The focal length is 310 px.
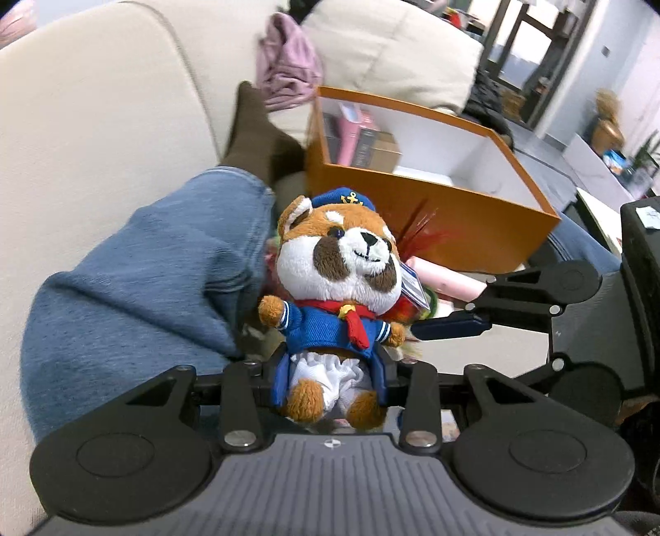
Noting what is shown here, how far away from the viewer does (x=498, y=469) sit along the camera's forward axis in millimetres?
47

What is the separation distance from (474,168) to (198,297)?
45.5 centimetres

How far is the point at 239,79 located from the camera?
1.352 feet

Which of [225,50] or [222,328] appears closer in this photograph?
[222,328]

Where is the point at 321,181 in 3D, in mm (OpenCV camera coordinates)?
(-8, -77, 236)

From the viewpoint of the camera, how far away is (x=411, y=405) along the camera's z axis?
2.93 inches

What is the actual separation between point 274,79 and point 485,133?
14.74 inches

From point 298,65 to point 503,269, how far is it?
1.533 feet

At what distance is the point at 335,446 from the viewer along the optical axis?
6.1 cm

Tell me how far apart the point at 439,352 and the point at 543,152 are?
2574 millimetres

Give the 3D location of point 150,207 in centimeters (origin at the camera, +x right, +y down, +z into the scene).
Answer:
(-12.8, -5.1, 18.7)

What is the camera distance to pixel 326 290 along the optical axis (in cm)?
12.1

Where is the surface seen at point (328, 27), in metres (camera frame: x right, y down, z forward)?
(-0.007, -0.517, 0.480)

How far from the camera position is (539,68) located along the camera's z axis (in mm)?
2164

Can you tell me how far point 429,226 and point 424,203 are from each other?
30 mm

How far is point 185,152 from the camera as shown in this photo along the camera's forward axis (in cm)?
31.1

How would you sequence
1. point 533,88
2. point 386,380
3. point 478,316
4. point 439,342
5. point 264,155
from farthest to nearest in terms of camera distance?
1. point 533,88
2. point 264,155
3. point 439,342
4. point 478,316
5. point 386,380

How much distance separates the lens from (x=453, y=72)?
51.8cm

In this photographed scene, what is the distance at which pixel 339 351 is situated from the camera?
11.8 cm

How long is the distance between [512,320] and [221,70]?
0.475m

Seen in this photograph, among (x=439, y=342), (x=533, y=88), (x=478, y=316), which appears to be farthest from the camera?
(x=533, y=88)

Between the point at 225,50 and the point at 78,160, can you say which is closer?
the point at 78,160

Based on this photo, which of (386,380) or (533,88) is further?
(533,88)
